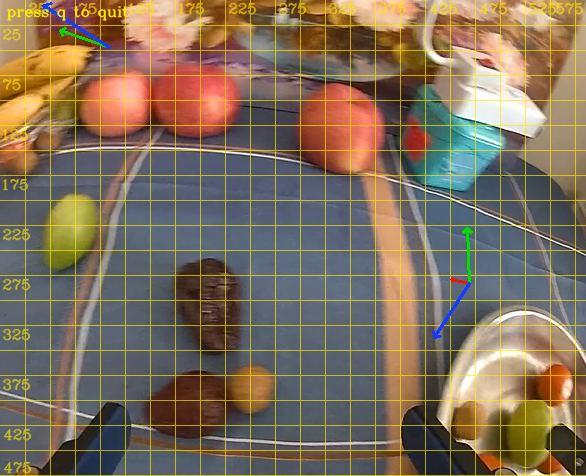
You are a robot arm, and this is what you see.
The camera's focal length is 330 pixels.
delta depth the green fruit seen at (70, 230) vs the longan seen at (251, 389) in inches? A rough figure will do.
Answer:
1 inch
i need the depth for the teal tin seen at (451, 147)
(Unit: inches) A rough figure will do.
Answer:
11 inches
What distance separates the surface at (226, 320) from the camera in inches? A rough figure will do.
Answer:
7 inches
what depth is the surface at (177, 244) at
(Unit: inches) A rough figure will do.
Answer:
8 inches
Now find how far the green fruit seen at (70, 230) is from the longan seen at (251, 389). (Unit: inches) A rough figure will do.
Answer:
6 inches
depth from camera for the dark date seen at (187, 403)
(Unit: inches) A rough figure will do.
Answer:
5 inches
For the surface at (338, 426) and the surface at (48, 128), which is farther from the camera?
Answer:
the surface at (48, 128)
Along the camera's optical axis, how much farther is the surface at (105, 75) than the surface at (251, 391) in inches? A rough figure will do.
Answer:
4 inches
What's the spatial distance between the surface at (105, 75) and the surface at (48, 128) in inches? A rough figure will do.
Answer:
3 inches
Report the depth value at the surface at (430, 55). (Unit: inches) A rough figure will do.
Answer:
9 inches
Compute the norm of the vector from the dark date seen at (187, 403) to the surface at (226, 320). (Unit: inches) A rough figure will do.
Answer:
2 inches
